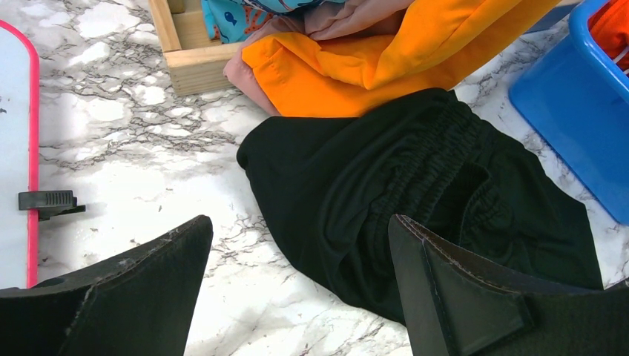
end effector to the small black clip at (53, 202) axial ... 6.1 cm
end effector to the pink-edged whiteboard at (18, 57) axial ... 16.6 cm
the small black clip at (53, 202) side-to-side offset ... left 18.9 cm
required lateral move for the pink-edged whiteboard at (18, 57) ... left
